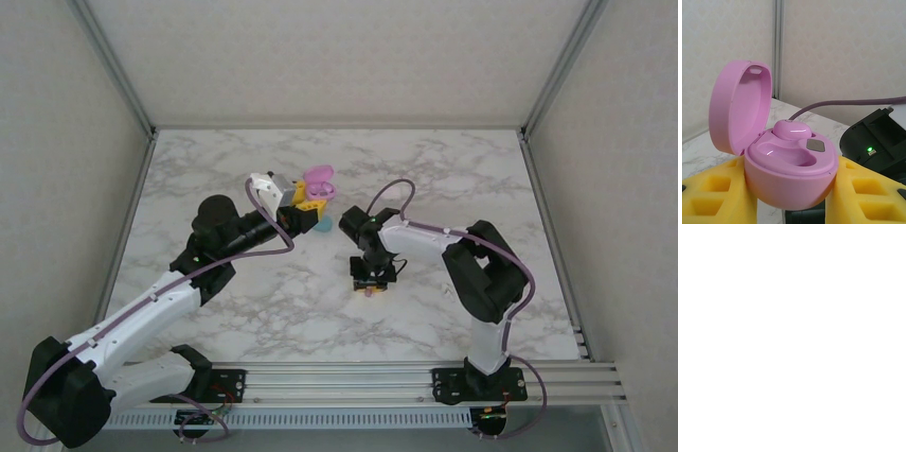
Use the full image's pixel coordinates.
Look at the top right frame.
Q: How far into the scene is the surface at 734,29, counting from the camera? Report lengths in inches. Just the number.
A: 24.4
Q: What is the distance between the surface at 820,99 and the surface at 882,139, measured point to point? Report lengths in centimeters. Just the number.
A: 67.4
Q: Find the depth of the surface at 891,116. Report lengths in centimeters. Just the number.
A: 18.7
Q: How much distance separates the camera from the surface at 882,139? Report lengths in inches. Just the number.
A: 7.0
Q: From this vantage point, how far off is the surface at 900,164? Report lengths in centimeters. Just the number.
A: 15.6
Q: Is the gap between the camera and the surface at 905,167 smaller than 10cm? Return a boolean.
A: false
